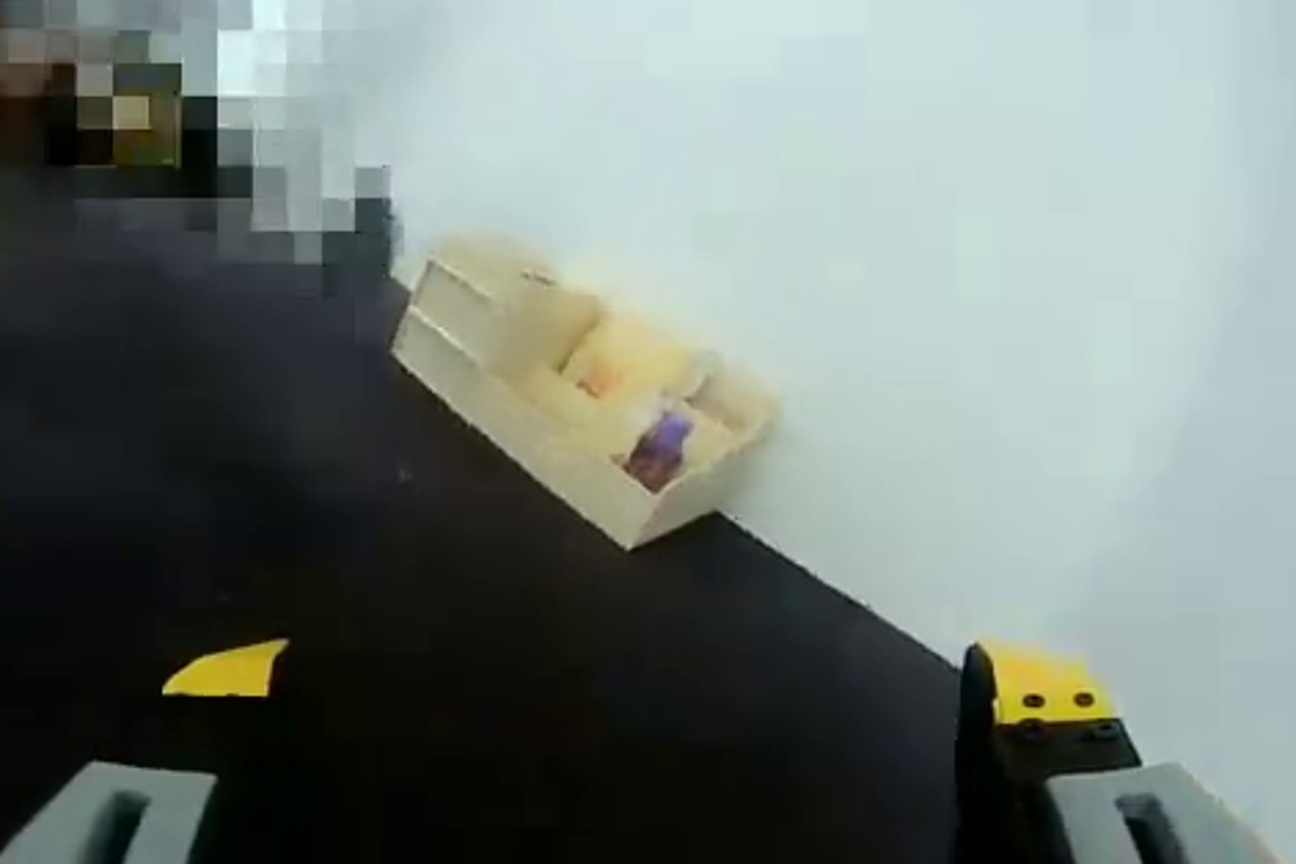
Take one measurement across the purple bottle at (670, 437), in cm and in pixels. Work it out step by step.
Physical size ≈ 6.8 cm
Edges: (641, 482), (686, 413)
Apparent size = sqrt((686 - 641)^2 + (482 - 413)^2) = 82 px
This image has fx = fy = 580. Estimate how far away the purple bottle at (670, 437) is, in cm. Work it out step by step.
Depth = focal length * physical size / apparent size = 580 * 6.8 / 82 = 48.1 cm
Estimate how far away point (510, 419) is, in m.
0.521
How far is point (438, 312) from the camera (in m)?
0.571
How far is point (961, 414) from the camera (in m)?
0.528
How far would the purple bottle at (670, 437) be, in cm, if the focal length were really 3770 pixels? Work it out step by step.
Depth = focal length * physical size / apparent size = 3770 * 6.8 / 82 = 312.6 cm
